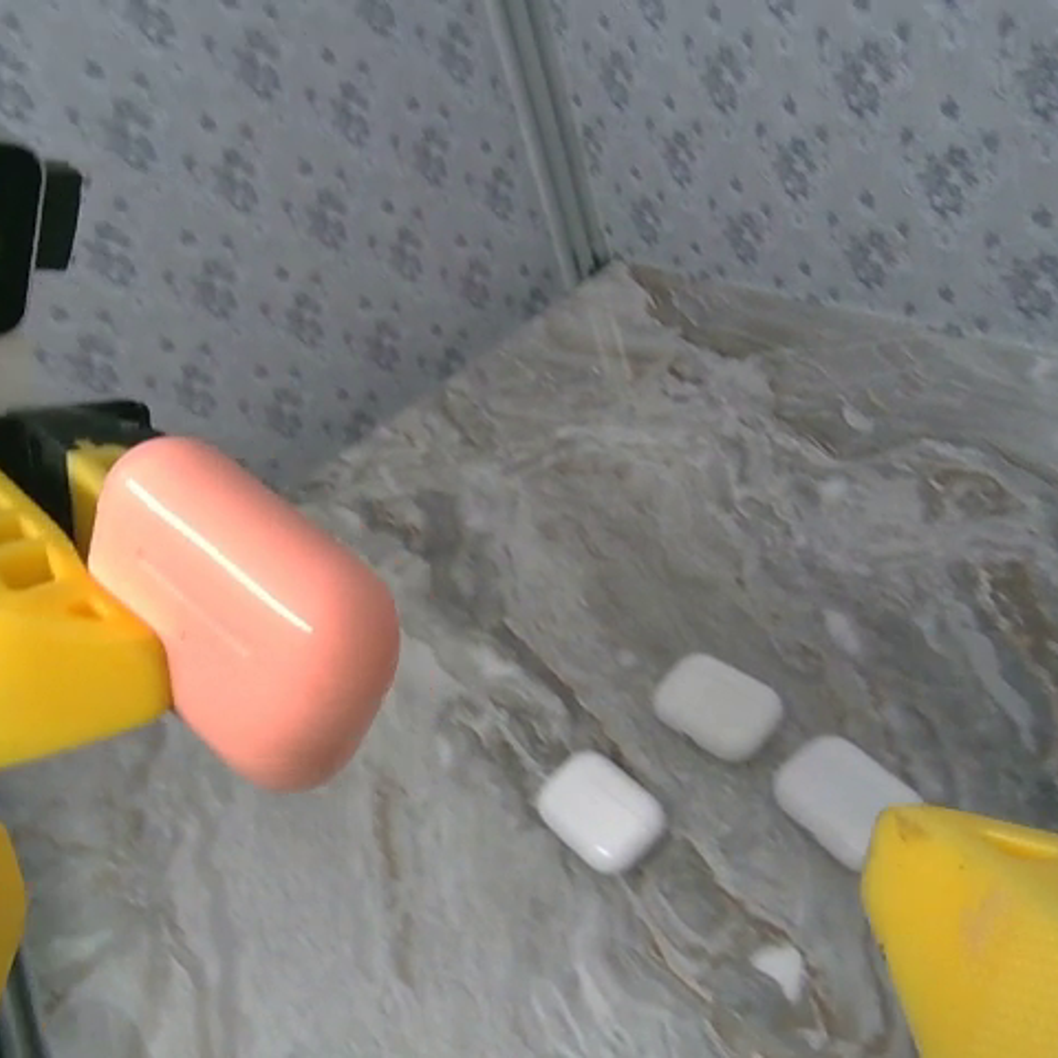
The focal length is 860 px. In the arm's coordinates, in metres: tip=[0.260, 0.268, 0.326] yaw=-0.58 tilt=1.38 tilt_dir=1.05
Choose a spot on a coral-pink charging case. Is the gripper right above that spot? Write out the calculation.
Coral-pink charging case: at (276, 622)
Where the gripper would land: below the image
Offset right in the image ≈ -0.022 m
Offset up in the image ≈ 0.038 m
Image right, in the arm's axes = (cos(yaw), sin(yaw)) = (cos(-0.58), sin(-0.58)) = (0.836, -0.548)
Image up, in the arm's axes = (-sin(yaw), cos(yaw)) = (0.548, 0.836)
Move = offset right * image right + offset up * image up = -0.022 * (0.836, -0.548) + 0.038 * (0.548, 0.836) = (0.002, 0.044) m
Goal = tip + move = (0.260, 0.268) + (0.002, 0.044) = (0.262, 0.312) m
Length of the move = sqrt(0.002^2 + 0.044^2) = 0.044 m
Lined up (within 0.02 m)? 0.044 >= 0.02, so no
